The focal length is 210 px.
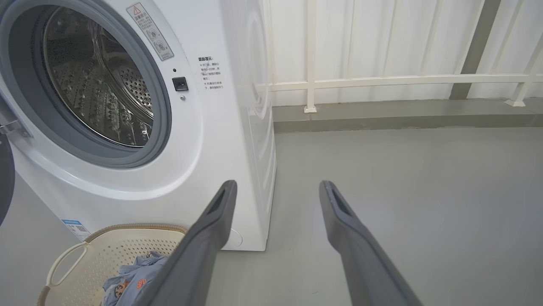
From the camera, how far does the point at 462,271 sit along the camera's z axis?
17.95 inches

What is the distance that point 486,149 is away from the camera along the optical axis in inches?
32.49

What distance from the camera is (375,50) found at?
1008 millimetres

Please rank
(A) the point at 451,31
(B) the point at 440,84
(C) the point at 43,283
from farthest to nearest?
(B) the point at 440,84 → (A) the point at 451,31 → (C) the point at 43,283

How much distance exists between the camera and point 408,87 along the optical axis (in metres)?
1.147

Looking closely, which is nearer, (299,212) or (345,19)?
(299,212)

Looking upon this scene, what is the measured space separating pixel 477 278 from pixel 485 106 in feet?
3.316

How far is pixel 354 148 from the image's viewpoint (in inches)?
36.99

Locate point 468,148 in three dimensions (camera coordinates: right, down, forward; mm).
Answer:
(827, -16, 846)

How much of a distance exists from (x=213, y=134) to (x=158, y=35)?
16.1 centimetres

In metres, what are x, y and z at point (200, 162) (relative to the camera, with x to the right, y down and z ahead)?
(-0.128, 0.018, 0.389)

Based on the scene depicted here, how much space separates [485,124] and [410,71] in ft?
1.433

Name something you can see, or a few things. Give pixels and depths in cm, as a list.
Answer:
- low kerb [403, 112]: 105.7 cm
- white railing [382, 78]: 102.1 cm

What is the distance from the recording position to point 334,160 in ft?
2.878

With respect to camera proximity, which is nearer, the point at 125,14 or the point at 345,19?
the point at 125,14

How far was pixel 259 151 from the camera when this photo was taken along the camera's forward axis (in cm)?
46.4

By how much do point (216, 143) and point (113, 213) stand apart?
1.164ft

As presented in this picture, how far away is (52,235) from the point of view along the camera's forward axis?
665 millimetres
